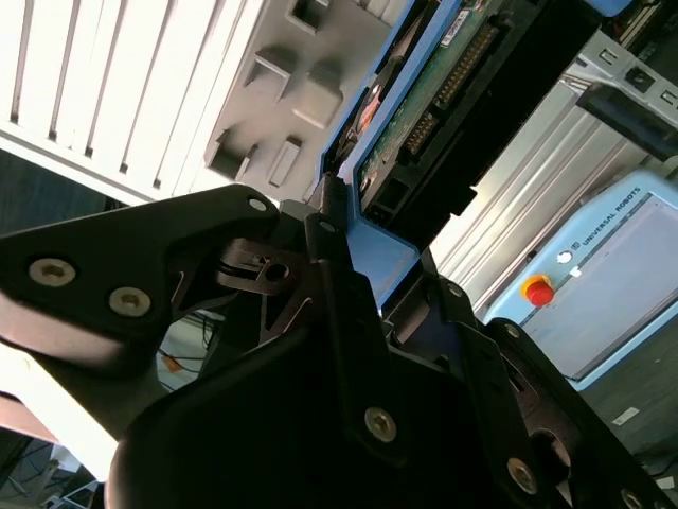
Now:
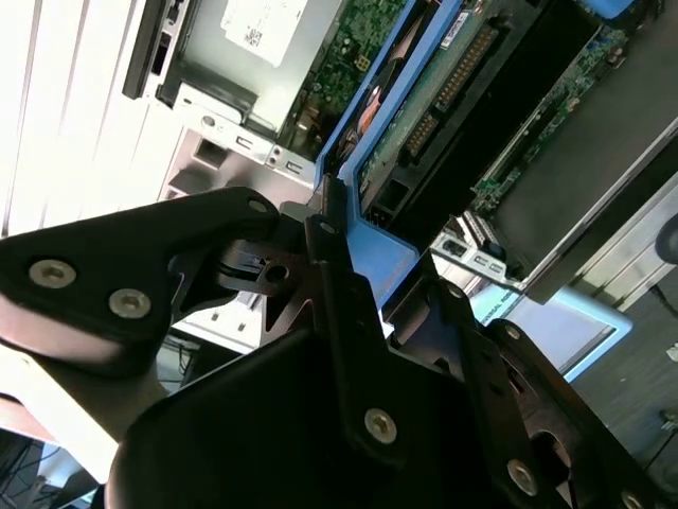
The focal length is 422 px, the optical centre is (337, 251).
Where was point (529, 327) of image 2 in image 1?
[638, 245]
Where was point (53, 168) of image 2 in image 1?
[113, 46]
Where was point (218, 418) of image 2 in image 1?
on the gripper
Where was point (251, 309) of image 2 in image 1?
hidden
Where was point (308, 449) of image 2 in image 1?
on the gripper
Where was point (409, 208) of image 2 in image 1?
moved
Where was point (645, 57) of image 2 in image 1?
out of view
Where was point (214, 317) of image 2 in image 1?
hidden
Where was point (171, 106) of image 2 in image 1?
out of view
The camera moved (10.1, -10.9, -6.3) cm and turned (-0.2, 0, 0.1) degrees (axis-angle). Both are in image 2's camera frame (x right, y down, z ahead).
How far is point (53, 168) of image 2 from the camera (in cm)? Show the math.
In image 1: (113, 46)
Lens distortion: small
Without the rotation = (113, 46) rotated by (0.2, 0, -0.1) degrees = (112, 45)
Disparity in y = 45 - 168 = -123 px
Pixels from centre = 45 - 251 = -206 px
Depth = (focal length × move down - pixels from centre × move ahead) / disparity = (422 × (-10.9) - (-206) × (-6.3)) / (-123) = (-4599.8 - 1297.8) / (-123) = -5897.6 / (-123) = 47.9 cm
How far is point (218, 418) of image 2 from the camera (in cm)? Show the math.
In image 1: it moves with the camera, so can't triangulate
Estimated depth ≈ 6.3 cm
